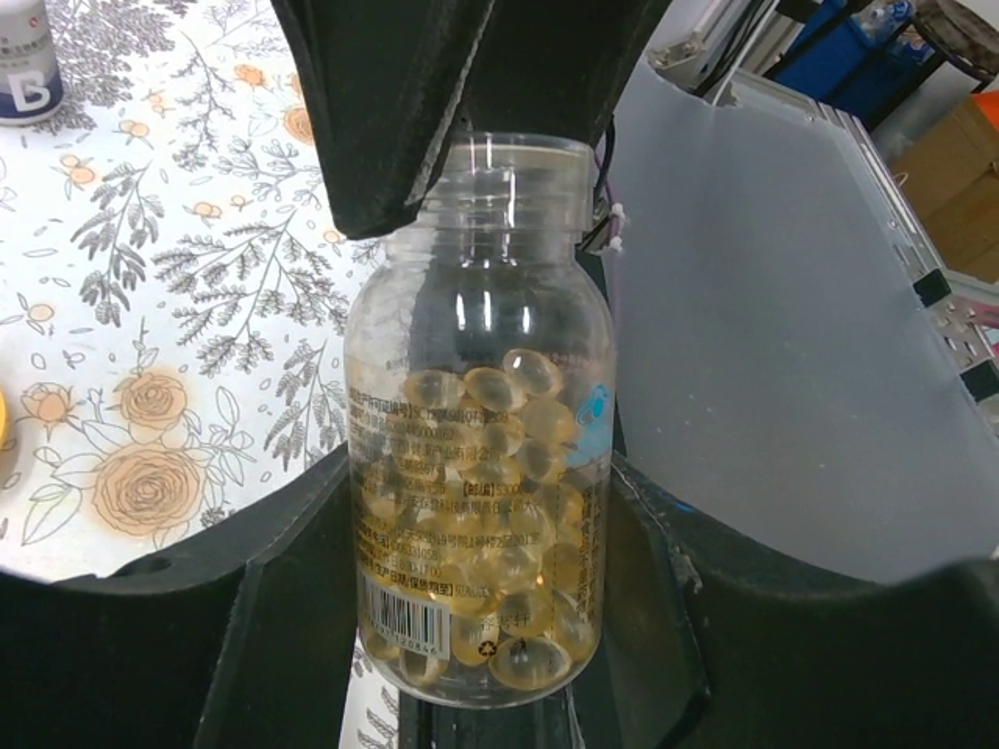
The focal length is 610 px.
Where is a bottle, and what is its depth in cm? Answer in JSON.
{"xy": [479, 342], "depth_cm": 9.2}
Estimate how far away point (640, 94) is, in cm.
59.3
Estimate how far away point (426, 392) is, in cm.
9.3
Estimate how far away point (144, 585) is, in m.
0.060
